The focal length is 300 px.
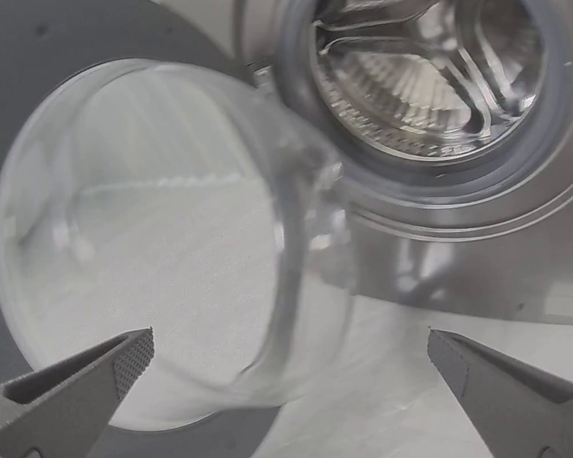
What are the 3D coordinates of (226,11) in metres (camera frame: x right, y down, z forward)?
(-0.076, -0.270, 0.305)

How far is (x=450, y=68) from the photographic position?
464mm

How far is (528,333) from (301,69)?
1.927 feet

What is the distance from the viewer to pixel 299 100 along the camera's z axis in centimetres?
36.5

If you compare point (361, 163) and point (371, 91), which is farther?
point (371, 91)

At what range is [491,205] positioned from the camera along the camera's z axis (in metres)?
0.322

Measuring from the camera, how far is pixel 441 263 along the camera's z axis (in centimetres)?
44.3

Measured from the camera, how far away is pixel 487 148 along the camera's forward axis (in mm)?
328

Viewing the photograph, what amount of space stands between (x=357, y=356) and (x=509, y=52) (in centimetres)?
63.8

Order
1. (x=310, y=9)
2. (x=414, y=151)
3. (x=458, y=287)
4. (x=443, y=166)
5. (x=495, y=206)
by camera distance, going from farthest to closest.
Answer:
(x=458, y=287)
(x=414, y=151)
(x=443, y=166)
(x=495, y=206)
(x=310, y=9)

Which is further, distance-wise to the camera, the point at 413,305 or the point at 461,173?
the point at 413,305

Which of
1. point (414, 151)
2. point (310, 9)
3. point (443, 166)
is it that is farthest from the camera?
point (414, 151)

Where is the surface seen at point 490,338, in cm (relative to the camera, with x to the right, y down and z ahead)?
(37.2, 21.2, 47.5)

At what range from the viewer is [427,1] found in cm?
39.7

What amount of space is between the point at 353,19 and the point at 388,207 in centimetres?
39.3

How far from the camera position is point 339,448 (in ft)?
1.513

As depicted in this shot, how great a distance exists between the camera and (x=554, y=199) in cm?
26.9

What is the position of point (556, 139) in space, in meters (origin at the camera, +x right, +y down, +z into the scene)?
(0.275, -0.081, 0.226)

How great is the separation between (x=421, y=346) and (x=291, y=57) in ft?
1.795

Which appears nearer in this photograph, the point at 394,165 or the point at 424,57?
the point at 394,165

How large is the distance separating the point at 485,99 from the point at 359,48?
0.906 feet

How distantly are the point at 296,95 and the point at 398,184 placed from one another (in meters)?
0.184

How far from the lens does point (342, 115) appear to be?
0.429m
